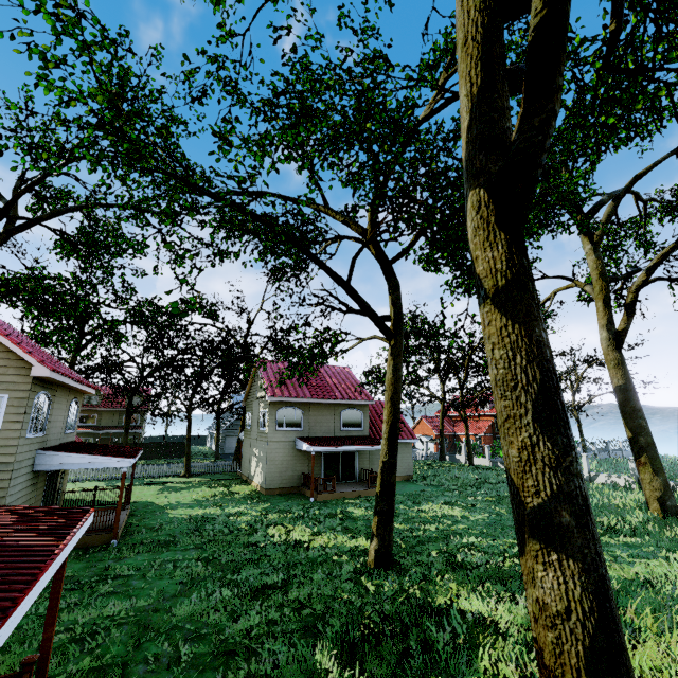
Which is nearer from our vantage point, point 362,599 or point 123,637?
point 123,637

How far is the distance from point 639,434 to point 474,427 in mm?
36613

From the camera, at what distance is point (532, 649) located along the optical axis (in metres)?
6.77

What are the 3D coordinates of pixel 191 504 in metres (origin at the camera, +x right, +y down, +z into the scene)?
(-8.51, 9.54, 19.52)

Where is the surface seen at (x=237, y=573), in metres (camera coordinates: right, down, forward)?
(-3.10, 7.19, 10.39)

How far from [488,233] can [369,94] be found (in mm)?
8313

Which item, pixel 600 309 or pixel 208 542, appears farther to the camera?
pixel 600 309

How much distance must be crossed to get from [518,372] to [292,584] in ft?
31.9

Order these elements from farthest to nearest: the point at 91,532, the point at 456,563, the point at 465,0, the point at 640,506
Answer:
the point at 640,506, the point at 91,532, the point at 456,563, the point at 465,0

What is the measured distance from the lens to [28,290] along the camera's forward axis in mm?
22062

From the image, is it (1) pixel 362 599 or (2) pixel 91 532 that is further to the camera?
(2) pixel 91 532

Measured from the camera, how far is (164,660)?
6824mm

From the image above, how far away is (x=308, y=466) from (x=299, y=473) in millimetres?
793

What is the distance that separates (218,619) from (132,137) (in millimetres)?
11710

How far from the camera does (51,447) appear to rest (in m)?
13.8

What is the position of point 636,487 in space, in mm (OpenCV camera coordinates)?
(20640, 10339, 23547)

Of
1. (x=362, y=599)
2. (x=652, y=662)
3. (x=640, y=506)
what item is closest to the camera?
(x=652, y=662)

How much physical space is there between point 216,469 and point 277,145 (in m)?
33.3

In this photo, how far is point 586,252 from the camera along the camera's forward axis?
21312mm

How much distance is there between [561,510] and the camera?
375cm

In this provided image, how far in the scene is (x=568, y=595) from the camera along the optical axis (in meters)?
3.62

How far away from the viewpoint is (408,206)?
10000 millimetres

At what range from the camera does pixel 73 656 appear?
6930 millimetres
